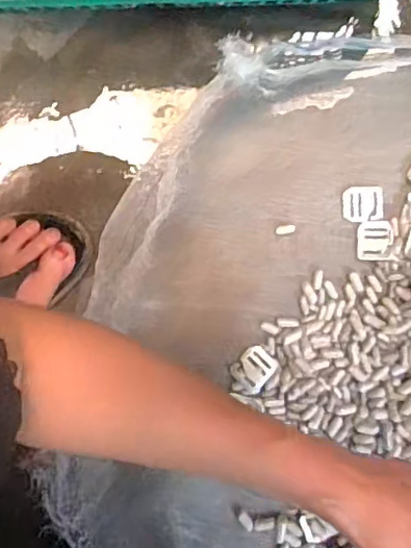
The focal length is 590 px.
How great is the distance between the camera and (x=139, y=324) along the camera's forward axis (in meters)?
0.509

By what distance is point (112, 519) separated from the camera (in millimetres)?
444

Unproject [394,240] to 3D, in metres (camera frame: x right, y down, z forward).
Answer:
(0.166, -0.030, 0.508)

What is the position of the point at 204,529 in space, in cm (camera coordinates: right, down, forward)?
(0.0, 21.6, 53.1)

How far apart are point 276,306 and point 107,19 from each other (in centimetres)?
29.7

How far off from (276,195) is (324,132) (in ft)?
0.228

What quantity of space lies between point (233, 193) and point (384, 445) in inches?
9.92

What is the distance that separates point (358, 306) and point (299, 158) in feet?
0.460

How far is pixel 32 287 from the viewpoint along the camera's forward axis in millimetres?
504

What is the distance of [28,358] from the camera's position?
0.290 m

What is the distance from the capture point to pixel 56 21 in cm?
51.0

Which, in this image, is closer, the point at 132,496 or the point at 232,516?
the point at 132,496

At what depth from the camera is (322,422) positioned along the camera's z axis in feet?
1.737

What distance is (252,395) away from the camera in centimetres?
53.2

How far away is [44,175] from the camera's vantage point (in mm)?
529

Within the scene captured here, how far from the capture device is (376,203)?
0.512 meters

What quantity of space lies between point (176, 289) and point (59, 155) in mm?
162

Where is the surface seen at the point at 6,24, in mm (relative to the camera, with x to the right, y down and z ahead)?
(-175, -220, 508)

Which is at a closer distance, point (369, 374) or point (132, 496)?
point (132, 496)

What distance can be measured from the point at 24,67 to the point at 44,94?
28 mm
